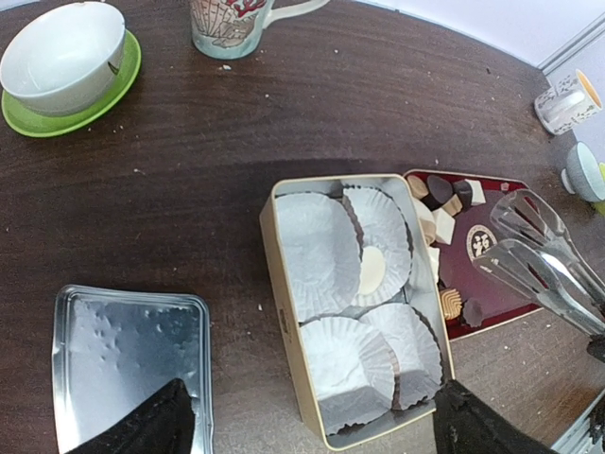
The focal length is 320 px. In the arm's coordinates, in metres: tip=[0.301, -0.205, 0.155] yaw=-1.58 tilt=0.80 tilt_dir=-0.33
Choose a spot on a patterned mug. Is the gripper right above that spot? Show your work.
Patterned mug: at (228, 26)
Spot straight below the gripper: (255, 366)
Gap right in the image ≈ -0.056 m
Gap up in the image ≈ 0.284 m
Image right, in the arm's axes = (cos(yaw), sin(yaw)) = (cos(-1.58), sin(-1.58)) = (-0.009, -1.000)
Image up, in the arm's axes = (-sin(yaw), cos(yaw)) = (1.000, -0.009)
Move = gap right × image right + gap up × image up = -0.056 × (-0.009, -1.000) + 0.284 × (1.000, -0.009) = (0.285, 0.053) m
Target = tip + move = (0.301, -0.205) + (0.285, 0.053) = (0.586, -0.152) m
Distance to move = √(0.285² + 0.053²) = 0.290 m
Lined up (within 0.02 m)? 0.290 ≥ 0.02, so no
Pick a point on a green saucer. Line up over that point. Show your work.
Green saucer: at (49, 123)
Spot straight below the gripper: (255, 366)
Gap right in the image ≈ -0.206 m
Gap up in the image ≈ 0.180 m
Image right, in the arm's axes = (cos(yaw), sin(yaw)) = (cos(-1.58), sin(-1.58)) = (-0.009, -1.000)
Image up, in the arm's axes = (-sin(yaw), cos(yaw)) = (1.000, -0.009)
Move = gap right × image right + gap up × image up = -0.206 × (-0.009, -1.000) + 0.180 × (1.000, -0.009) = (0.182, 0.204) m
Target = tip + move = (0.301, -0.205) + (0.182, 0.204) = (0.483, -0.001) m
Distance to move = √(0.182² + 0.204²) = 0.273 m
Lined up to begin with (within 0.02 m)? 0.273 ≥ 0.02, so no
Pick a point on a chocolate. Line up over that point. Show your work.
Chocolate: at (440, 194)
Spot straight below the gripper: (255, 366)
Gap right in the image ≈ 0.170 m
Gap up in the image ≈ 0.157 m
Image right, in the arm's axes = (cos(yaw), sin(yaw)) = (cos(-1.58), sin(-1.58)) = (-0.009, -1.000)
Image up, in the arm's axes = (-sin(yaw), cos(yaw)) = (1.000, -0.009)
Move = gap right × image right + gap up × image up = 0.170 × (-0.009, -1.000) + 0.157 × (1.000, -0.009) = (0.155, -0.171) m
Target = tip + move = (0.301, -0.205) + (0.155, -0.171) = (0.456, -0.376) m
Distance to move = √(0.155² + (-0.171)²) = 0.231 m
Lined up to begin with (within 0.02 m)? 0.231 ≥ 0.02, so no
